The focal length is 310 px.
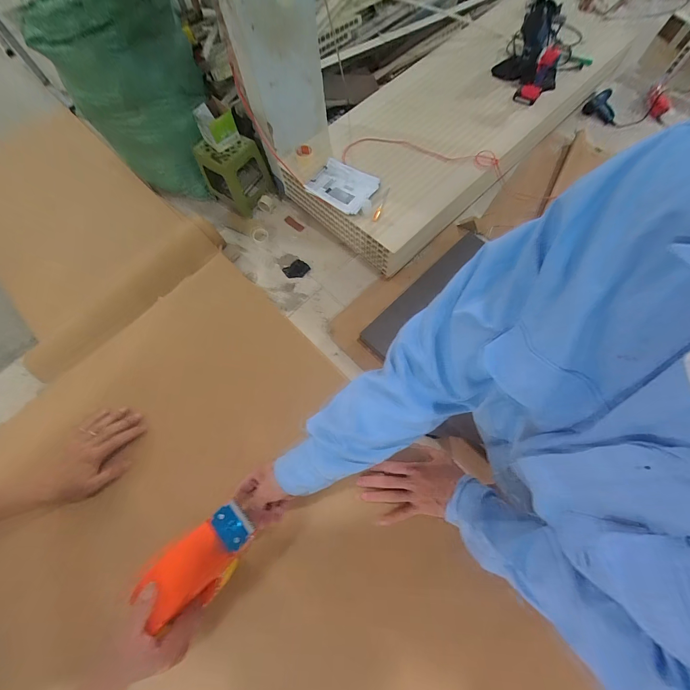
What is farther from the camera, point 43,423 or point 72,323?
point 72,323

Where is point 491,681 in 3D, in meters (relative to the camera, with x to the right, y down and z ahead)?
(0.213, 0.488, 0.452)

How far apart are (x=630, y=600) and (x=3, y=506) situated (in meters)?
0.79

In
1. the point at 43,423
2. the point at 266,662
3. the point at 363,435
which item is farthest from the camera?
the point at 43,423

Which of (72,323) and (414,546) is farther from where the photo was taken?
(72,323)

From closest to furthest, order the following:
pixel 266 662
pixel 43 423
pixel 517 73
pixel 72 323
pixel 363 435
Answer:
pixel 363 435 → pixel 266 662 → pixel 43 423 → pixel 72 323 → pixel 517 73

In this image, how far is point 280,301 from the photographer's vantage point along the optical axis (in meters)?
1.61

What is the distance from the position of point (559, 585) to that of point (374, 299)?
1369 mm

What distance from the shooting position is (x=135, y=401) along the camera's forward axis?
0.63 m

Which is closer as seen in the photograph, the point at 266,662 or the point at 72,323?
the point at 266,662

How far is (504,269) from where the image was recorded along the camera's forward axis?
1.011 ft

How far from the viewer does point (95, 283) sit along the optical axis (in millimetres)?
1531

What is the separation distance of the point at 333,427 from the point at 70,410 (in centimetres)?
54.5

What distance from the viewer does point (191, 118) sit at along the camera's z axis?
4.689 feet

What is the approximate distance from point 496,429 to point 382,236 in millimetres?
1107

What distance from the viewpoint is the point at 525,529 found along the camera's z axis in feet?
1.35

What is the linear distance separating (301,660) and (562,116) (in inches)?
107.04

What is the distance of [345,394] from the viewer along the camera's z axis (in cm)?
44.0

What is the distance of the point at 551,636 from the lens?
44.1cm

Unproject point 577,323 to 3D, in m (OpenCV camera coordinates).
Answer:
(0.183, -0.017, 0.245)

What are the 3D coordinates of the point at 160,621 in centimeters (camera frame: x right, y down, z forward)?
(-23.1, 34.7, 39.1)

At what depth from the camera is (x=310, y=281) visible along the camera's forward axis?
164.6 cm

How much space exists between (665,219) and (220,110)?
1.85 meters
